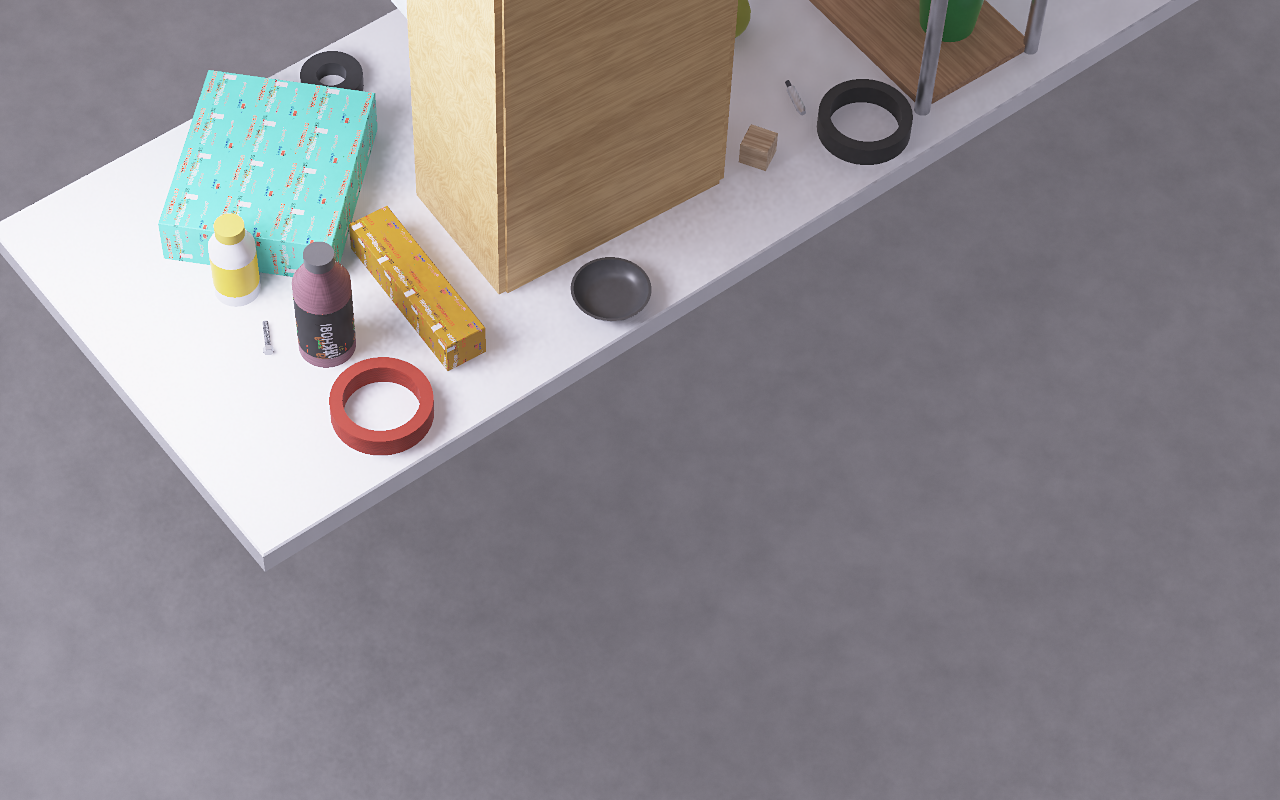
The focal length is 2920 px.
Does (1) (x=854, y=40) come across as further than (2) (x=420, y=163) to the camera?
Yes

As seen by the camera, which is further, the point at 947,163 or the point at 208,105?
the point at 947,163

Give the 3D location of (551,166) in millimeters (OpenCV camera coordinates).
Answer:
(-86, -227, 2849)

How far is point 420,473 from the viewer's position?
112.58 inches

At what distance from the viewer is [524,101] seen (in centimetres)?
274.5

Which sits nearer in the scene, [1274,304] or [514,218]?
[514,218]

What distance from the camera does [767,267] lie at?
4.016 metres

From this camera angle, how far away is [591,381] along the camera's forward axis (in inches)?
153.32

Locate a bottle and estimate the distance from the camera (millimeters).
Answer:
(233, 262), 2887 millimeters

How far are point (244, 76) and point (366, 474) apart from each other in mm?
486

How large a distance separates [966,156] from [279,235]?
4.858ft

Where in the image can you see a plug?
[795,98]

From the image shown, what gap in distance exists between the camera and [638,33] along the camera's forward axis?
277.7 centimetres

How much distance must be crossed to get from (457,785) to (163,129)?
1129mm

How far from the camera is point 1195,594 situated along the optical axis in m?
3.726

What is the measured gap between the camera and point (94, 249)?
298.2 centimetres

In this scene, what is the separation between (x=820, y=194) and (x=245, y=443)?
0.660 meters

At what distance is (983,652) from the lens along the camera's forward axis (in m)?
3.667

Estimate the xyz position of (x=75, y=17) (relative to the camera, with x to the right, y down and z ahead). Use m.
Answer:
(-0.820, -0.556, 4.249)
